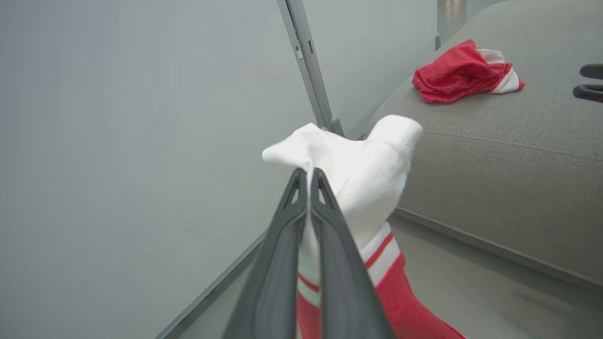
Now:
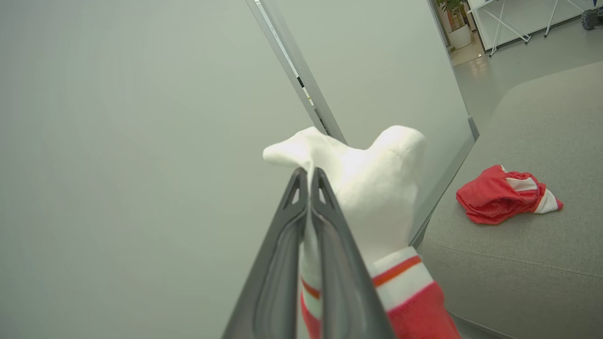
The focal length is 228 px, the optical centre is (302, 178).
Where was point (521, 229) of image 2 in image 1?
[474, 107]
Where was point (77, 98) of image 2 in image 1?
out of view
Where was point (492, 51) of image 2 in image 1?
out of view
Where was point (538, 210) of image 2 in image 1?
[497, 89]
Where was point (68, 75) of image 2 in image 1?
out of view
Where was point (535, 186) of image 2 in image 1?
[503, 61]
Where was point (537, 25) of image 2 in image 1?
out of view
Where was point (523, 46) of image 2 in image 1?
out of view
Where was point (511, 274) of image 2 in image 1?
[453, 151]
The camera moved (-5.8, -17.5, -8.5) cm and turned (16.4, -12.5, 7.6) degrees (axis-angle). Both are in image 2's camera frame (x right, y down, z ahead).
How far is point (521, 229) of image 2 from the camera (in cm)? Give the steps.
In image 1: (474, 107)
Lens distortion: too large to triangulate
Depth by eye: about 45.4 cm
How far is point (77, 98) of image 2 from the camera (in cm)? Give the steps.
In image 1: out of view, so can't triangulate
Depth by eye: about 41.3 cm
